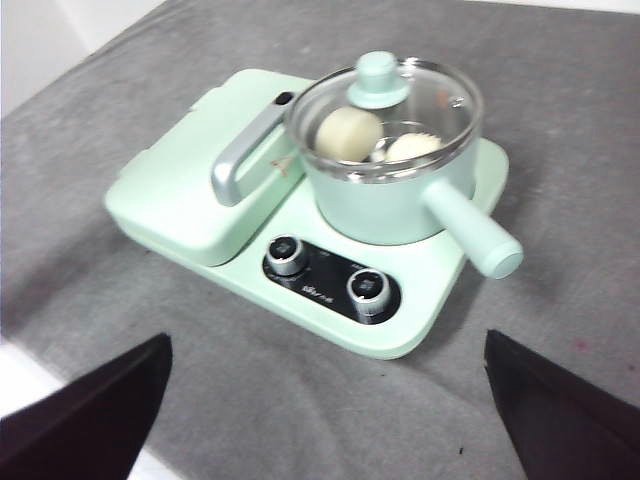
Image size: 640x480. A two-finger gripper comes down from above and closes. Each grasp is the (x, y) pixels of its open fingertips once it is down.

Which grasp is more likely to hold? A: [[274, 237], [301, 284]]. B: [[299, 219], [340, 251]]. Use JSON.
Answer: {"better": "A", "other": "misses"}

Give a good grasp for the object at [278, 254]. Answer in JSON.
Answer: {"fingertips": [[268, 233], [313, 287]]}

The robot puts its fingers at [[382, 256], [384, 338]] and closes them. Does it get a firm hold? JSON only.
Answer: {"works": false, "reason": "blocked"}

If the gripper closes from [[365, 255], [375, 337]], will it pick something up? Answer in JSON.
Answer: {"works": false, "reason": "blocked"}

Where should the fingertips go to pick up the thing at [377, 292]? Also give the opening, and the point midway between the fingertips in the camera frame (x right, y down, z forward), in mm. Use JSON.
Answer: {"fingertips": [[338, 301], [402, 289]], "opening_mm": 53, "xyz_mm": [34, 46, 364]}

